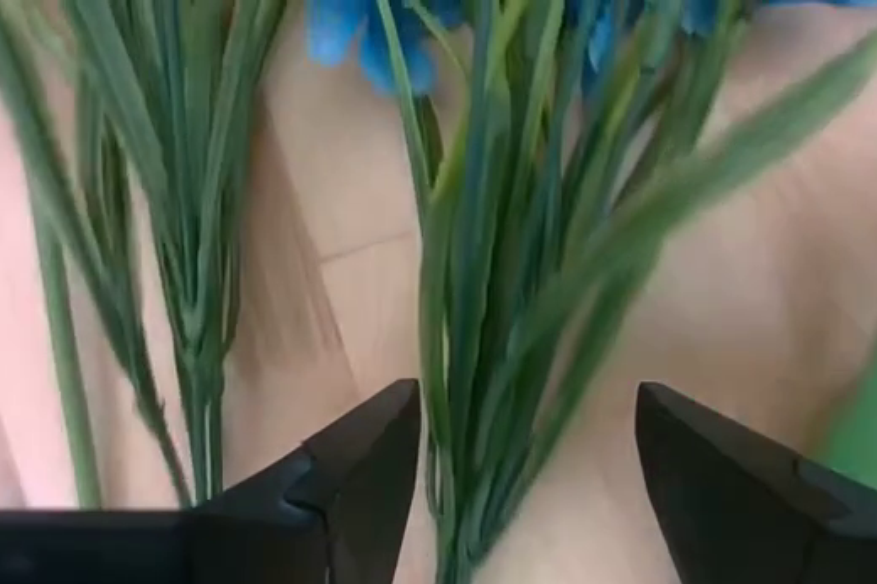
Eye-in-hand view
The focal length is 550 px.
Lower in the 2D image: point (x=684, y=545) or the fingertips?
Point (x=684, y=545).
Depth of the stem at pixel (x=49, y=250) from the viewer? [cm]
Around 13.3 cm.
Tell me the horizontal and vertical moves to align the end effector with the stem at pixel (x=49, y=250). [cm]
Left 11.7 cm, up 2.2 cm.
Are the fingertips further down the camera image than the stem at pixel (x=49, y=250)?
Yes.
